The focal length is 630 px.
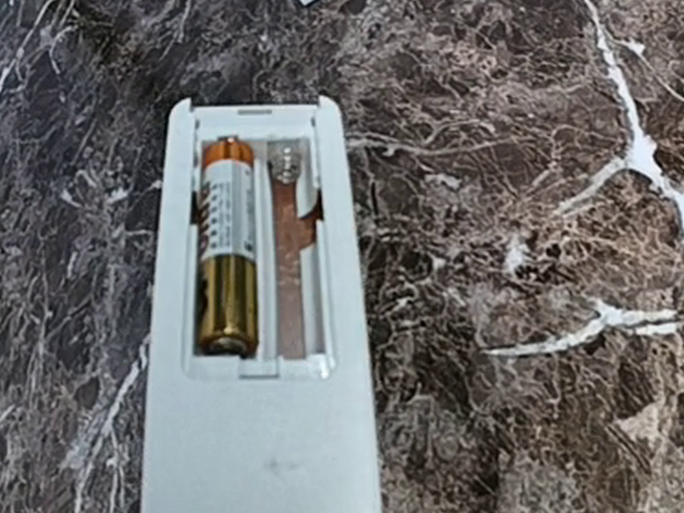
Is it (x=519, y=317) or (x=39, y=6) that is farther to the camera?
(x=39, y=6)

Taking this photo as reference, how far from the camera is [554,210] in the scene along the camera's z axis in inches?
9.40

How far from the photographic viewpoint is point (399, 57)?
30.2cm

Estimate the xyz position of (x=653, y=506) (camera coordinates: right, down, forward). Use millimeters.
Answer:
(105, 81, 181)

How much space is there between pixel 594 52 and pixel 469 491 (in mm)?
192

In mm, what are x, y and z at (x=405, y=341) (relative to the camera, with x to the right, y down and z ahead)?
(24, 32, 240)

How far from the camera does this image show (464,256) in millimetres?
246

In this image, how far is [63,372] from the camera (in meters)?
0.296

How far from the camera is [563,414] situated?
0.206 metres

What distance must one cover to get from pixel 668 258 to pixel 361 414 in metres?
0.170

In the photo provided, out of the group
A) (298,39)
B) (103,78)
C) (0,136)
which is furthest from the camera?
(0,136)

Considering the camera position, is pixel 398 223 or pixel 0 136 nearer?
pixel 398 223

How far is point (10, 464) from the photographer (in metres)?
0.284

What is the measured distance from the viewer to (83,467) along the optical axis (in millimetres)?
267

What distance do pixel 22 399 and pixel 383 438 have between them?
198 mm

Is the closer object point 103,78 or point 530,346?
point 530,346

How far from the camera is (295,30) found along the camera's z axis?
34.0 centimetres

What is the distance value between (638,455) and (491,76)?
0.568 ft

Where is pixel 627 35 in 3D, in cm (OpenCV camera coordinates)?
(13.3, -9.8, 25.8)

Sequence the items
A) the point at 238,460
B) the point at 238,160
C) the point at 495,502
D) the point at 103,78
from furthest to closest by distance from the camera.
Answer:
the point at 103,78 > the point at 495,502 > the point at 238,160 > the point at 238,460

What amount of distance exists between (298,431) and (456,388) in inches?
5.64

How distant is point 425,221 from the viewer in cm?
25.8
